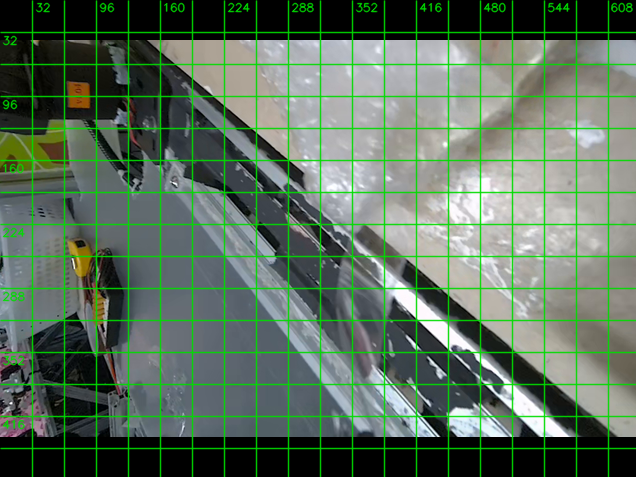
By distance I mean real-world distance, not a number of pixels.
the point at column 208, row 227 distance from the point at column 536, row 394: 0.249 meters
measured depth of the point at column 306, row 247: 0.222 meters
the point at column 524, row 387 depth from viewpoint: 0.136 meters
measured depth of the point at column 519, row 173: 0.122 meters
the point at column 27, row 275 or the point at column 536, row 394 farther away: The point at column 27, row 275
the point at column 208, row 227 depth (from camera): 0.313 meters
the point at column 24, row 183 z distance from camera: 0.656 meters
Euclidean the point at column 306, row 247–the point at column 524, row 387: 0.126 meters
